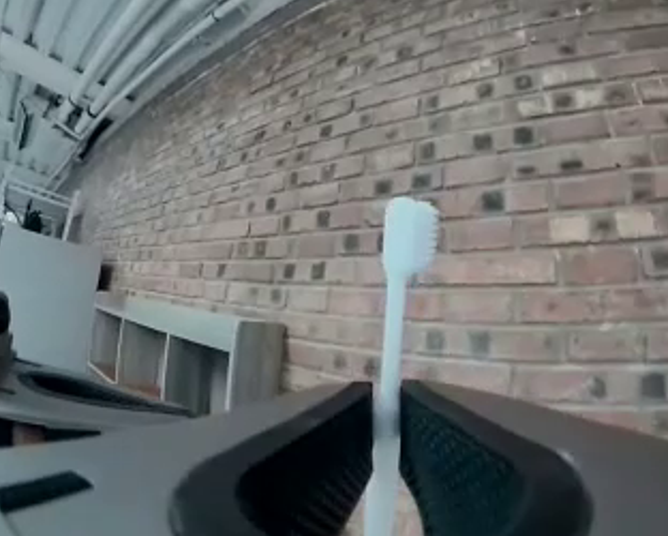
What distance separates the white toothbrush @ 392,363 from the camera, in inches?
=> 4.6 inches
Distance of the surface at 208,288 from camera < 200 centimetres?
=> Yes
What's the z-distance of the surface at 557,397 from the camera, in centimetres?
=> 38.7 centimetres
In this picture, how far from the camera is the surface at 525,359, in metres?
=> 0.425 metres
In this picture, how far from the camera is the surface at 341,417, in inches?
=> 3.7 inches
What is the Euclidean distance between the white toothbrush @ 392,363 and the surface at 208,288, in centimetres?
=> 89.9 centimetres
